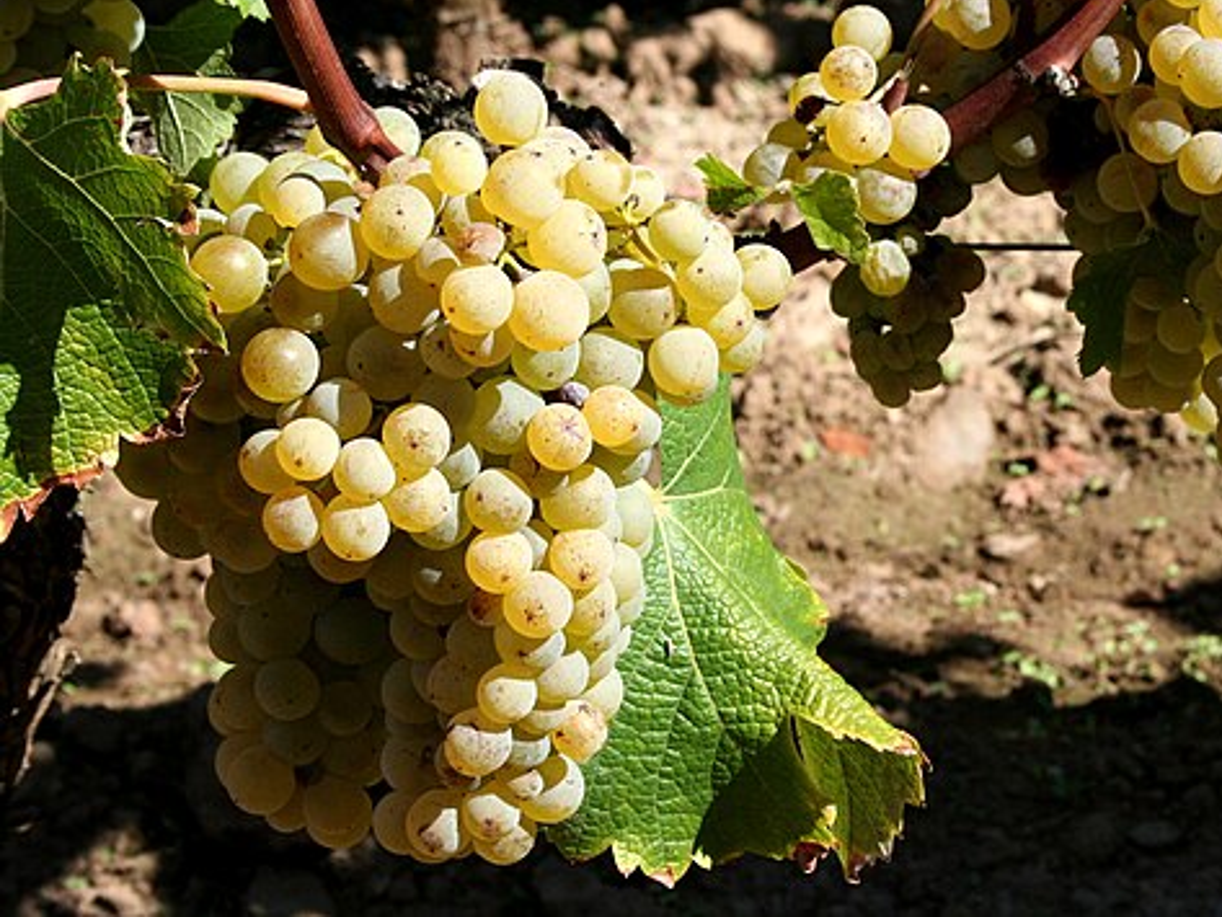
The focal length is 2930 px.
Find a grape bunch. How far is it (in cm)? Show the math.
Location: (435, 468)
Edges: (350, 840), (528, 81)
Size in the image = √((528 - 350)² + (840 - 81)²) = 780 px
True size ≈ 14.3 cm
Distance from the camera = focal length × true size / size in the image = 2930 × 14.3 / 780 = 53.7 cm
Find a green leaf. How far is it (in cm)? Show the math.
Location: (735, 698)
Edges: (688, 409), (760, 853)
Size in the image = √((760 - 688)² + (853 - 409)²) = 450 px
True size ≈ 9.4 cm
Distance from the camera = focal length × true size / size in the image = 2930 × 9.4 / 450 = 61.2 cm
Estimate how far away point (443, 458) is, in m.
0.53
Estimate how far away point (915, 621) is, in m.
1.47
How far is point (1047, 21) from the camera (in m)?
0.59
